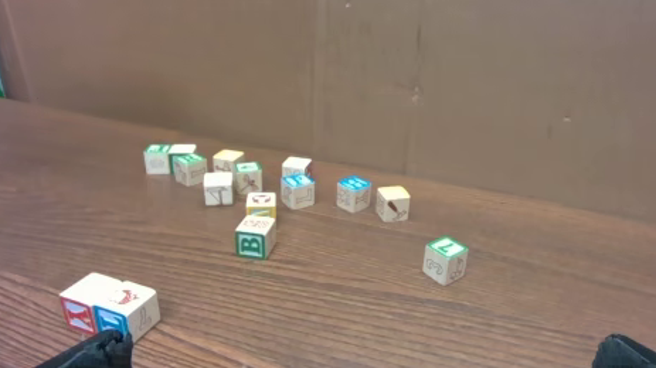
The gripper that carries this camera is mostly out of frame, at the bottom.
**How far apart are the fingertips and the small cube at 445,252, in cm?**
About 33.3 centimetres

**How close are the fingertips to the wooden cube at 393,196, distance-wise, in cm?**
About 42.7 centimetres

